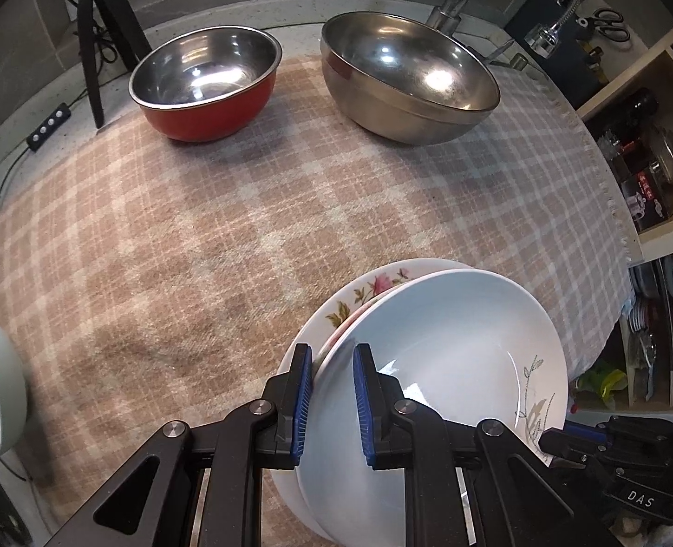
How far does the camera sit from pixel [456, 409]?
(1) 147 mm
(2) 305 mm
1

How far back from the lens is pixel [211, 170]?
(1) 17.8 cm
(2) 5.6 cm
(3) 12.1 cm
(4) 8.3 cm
1

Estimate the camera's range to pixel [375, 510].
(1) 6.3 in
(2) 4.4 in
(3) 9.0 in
2

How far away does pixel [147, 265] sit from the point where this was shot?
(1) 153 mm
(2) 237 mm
1

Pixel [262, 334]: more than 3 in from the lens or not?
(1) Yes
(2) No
1

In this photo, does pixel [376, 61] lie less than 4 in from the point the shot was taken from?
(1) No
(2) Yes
1

